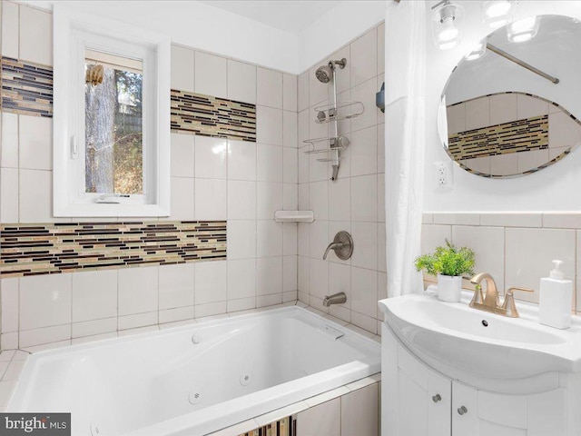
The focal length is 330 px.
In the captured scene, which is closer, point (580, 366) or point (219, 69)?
point (580, 366)

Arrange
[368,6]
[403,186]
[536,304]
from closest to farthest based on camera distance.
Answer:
[536,304], [403,186], [368,6]

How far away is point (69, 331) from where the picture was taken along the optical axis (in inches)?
69.8

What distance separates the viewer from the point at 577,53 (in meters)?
1.07

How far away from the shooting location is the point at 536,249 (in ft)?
3.79

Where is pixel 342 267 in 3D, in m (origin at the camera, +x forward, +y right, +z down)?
(2.08, 0.33, 0.31)

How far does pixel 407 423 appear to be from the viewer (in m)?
1.19

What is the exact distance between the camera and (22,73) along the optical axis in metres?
1.66

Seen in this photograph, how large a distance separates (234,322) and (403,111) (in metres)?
1.56

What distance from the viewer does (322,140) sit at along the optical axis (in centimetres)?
218

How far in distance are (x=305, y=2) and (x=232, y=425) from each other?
231 centimetres

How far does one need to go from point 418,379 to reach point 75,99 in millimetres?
2121

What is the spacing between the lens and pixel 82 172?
184 cm

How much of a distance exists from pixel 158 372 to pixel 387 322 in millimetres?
1281

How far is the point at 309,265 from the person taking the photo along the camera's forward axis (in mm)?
2395

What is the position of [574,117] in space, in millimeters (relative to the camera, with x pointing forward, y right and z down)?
(1080, 922, -326)

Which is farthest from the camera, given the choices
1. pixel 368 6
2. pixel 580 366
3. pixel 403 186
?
pixel 368 6

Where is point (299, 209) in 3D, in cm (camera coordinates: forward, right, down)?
(250, 6, -6)

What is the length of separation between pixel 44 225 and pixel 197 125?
1005 mm

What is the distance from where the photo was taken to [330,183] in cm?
217

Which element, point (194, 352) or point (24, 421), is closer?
point (24, 421)

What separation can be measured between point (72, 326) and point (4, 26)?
1.54 metres

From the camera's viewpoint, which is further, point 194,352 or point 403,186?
point 194,352
